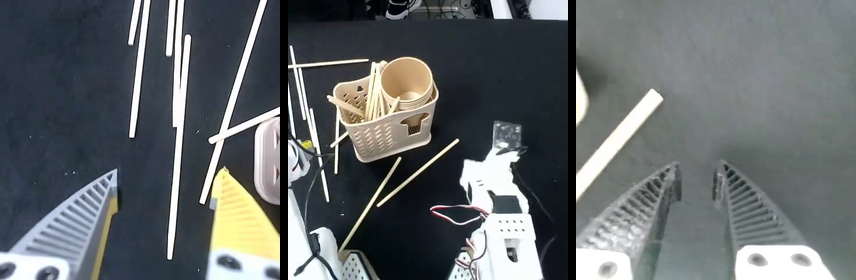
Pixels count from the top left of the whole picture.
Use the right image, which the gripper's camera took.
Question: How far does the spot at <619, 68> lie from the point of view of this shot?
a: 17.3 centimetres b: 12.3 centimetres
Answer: a: 17.3 centimetres

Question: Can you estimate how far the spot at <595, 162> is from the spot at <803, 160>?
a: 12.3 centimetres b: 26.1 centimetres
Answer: a: 12.3 centimetres

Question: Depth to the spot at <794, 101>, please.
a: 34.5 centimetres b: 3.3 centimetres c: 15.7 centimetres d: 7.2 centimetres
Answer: c: 15.7 centimetres

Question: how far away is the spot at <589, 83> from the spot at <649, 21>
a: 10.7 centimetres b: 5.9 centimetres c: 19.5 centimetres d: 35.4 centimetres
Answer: b: 5.9 centimetres

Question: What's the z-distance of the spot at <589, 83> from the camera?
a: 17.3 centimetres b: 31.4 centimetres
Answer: a: 17.3 centimetres

